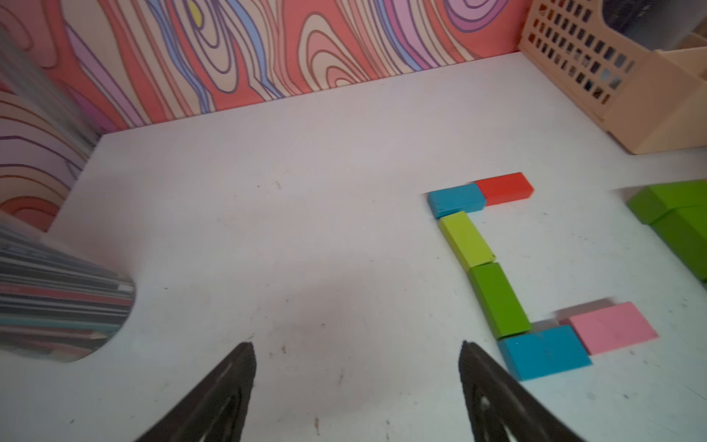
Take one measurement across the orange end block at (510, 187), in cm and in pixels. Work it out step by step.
Actual size ≈ 5.8 cm
Opposite edges: (482, 193), (530, 184)
Size in pixels = √((530 − 482)² + (193 − 184)²) = 49 px
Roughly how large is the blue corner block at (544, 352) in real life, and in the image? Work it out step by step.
Actual size ≈ 6.1 cm
Opposite edges: (505, 361), (581, 344)
Size in pixels = √((581 − 505)² + (361 − 344)²) = 78 px
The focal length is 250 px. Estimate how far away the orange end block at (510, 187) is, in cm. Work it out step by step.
Distance = focal length × actual size ÷ size in pixels = 250 × 5.8 ÷ 49 = 29.6 cm
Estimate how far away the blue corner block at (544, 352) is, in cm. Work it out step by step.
Distance = focal length × actual size ÷ size in pixels = 250 × 6.1 ÷ 78 = 19.6 cm
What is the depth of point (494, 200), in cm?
29.4
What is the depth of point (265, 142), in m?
0.400
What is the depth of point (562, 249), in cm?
26.3
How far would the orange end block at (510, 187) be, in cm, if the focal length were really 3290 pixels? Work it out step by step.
Distance = focal length × actual size ÷ size in pixels = 3290 × 5.8 ÷ 49 = 389.4 cm
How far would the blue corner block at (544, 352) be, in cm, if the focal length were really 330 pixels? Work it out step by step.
Distance = focal length × actual size ÷ size in pixels = 330 × 6.1 ÷ 78 = 25.8 cm
